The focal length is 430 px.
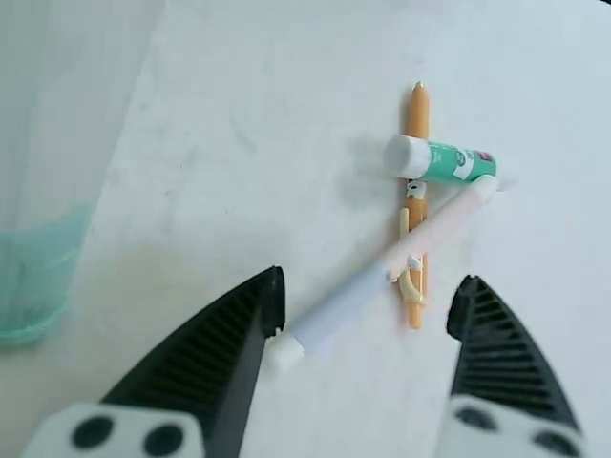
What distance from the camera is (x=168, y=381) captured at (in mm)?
86

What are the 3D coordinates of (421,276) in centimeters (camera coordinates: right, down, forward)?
(5.1, 2.3, 20.8)

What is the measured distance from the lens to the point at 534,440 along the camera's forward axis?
0.07 meters

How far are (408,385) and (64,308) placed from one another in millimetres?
146

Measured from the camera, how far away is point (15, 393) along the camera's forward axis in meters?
0.15

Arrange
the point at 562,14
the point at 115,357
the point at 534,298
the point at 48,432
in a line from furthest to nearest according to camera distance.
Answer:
the point at 562,14 > the point at 534,298 > the point at 115,357 > the point at 48,432

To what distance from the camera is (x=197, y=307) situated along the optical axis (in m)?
0.18

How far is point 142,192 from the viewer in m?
0.19

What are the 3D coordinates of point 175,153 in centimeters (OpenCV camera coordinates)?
(-6.6, -3.6, 20.5)

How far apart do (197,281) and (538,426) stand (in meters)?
0.14

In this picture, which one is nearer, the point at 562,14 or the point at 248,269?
the point at 248,269

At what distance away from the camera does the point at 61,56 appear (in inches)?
8.21

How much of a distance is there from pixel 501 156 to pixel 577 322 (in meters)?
0.10

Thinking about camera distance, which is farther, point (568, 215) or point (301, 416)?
point (568, 215)

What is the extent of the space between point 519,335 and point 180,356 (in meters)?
0.08

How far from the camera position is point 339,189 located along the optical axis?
0.22 m

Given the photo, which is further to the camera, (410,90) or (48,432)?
(410,90)

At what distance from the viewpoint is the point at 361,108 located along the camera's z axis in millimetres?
248

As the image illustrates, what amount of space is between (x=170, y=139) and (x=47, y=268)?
0.08 meters

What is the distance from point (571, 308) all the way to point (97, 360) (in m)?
0.23

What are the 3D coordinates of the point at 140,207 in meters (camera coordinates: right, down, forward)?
(-0.077, -0.010, 0.190)

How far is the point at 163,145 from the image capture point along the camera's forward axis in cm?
20.5

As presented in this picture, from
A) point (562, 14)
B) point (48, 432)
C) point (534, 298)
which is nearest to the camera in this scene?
point (48, 432)
